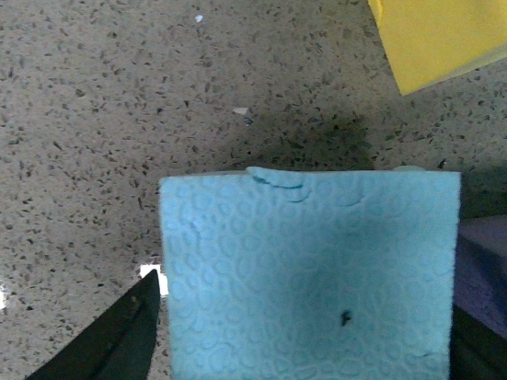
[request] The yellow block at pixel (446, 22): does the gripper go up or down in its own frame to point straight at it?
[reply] Up.
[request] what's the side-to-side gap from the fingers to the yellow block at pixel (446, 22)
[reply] 3.9 cm right.
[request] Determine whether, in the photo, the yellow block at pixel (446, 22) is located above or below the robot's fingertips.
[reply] Above.
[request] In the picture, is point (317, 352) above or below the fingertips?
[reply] Below.
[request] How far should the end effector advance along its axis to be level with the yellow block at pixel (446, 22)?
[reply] 1.6 cm.
